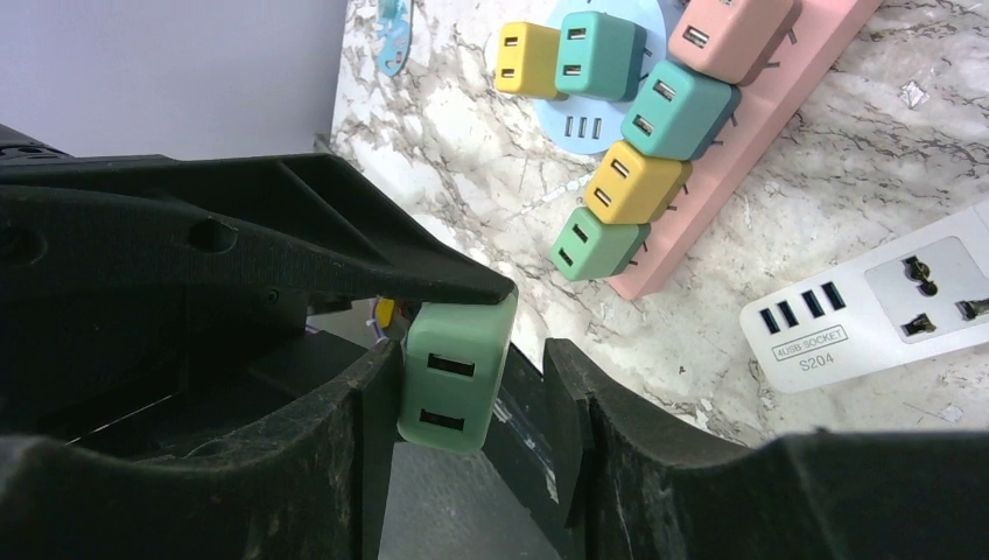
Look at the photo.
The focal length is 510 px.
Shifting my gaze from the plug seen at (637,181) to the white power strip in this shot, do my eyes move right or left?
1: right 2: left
1
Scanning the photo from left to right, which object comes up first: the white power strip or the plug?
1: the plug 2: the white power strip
1
